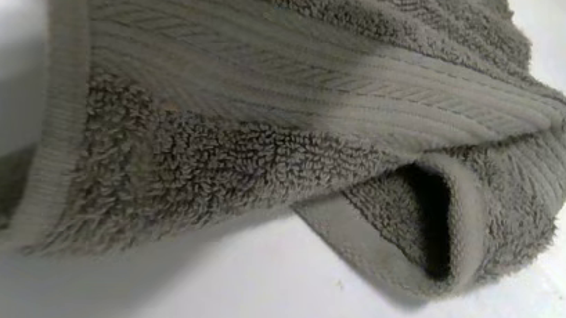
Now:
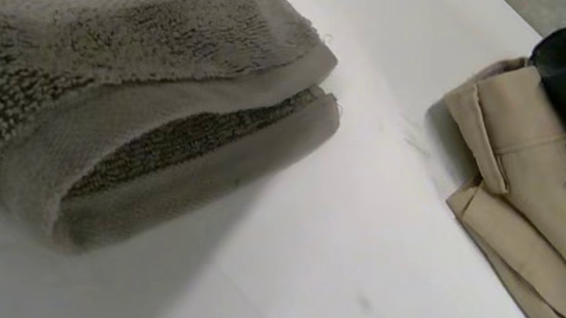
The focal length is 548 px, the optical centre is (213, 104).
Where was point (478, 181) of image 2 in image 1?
out of view
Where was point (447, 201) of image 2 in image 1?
out of view
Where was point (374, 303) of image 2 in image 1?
out of view
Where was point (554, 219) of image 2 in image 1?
out of view
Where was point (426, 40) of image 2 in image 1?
out of view
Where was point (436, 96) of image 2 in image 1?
out of view
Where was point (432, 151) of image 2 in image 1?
out of view
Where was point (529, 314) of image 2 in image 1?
out of view
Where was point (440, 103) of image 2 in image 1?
out of view
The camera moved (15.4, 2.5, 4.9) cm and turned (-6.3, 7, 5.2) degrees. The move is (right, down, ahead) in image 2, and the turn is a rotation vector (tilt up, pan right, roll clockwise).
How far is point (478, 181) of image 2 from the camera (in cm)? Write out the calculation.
In image 1: out of view, so can't triangulate
Depth by eye ≈ 30.2 cm
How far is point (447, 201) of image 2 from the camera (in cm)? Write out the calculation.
In image 1: out of view, so can't triangulate
Depth by eye ≈ 28.2 cm
